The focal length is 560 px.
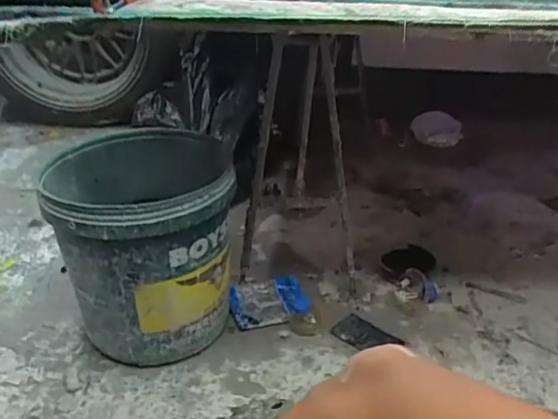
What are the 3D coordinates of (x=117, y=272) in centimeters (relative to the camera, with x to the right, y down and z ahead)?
(-24.8, 9.6, 86.8)

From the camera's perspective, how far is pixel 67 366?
981 millimetres

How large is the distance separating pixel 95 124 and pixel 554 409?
180.4 centimetres

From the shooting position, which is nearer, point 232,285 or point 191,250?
point 191,250

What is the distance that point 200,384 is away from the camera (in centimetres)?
93.9

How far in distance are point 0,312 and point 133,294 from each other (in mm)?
409

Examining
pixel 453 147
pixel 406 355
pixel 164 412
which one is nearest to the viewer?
pixel 406 355

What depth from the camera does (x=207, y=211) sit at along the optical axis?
2.844 feet

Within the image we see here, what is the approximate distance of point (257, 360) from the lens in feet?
3.213

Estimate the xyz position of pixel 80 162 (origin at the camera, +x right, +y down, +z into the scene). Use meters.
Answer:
(-0.359, -0.084, 1.022)

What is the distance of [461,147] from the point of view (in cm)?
164.6

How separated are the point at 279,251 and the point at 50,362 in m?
0.525

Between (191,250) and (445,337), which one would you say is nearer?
(191,250)

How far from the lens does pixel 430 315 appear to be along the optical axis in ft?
3.521

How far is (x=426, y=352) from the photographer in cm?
98.7

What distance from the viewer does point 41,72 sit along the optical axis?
7.018 feet

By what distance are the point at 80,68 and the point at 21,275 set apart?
1203mm

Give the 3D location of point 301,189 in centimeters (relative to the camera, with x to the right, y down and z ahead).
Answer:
(4.1, -3.7, 106.2)

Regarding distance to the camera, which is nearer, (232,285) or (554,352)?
(554,352)

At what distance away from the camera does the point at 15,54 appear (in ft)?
6.687

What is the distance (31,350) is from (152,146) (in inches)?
16.76

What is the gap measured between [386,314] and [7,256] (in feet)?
2.857

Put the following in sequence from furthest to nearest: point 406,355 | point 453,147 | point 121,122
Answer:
point 121,122, point 453,147, point 406,355
